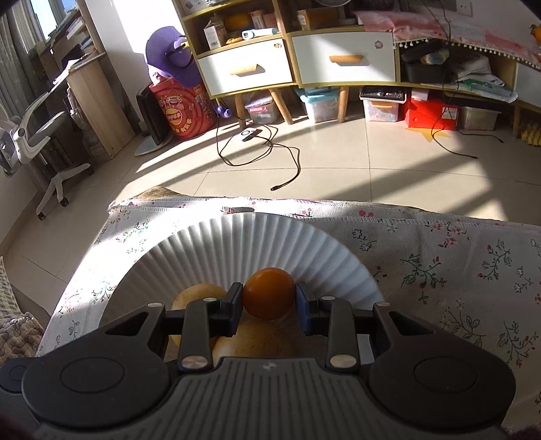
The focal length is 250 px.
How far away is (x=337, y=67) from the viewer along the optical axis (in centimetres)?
72.8

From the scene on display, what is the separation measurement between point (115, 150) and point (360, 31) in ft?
5.091

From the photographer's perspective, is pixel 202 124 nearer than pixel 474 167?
No

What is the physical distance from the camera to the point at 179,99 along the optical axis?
101.9 cm

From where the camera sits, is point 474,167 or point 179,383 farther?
point 474,167

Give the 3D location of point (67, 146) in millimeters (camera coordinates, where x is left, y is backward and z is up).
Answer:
(1461, -1319, 608)

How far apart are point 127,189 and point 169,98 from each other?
18.57 inches

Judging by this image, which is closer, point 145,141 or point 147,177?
point 147,177

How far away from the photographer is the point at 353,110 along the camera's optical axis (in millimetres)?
930

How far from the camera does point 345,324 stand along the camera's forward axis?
0.256 feet

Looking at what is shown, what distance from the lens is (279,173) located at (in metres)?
0.810

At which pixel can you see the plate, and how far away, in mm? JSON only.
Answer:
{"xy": [236, 244], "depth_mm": 194}

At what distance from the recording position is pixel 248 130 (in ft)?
3.386

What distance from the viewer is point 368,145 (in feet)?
2.636

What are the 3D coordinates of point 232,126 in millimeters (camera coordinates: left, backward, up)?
(169, -1117, 491)

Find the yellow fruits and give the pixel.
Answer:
(198, 294)

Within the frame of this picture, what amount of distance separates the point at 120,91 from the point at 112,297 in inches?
68.52

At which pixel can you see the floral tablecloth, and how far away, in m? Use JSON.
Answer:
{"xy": [456, 270], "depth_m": 0.155}

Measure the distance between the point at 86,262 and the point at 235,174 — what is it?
0.658m

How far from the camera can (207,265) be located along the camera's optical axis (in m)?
0.193
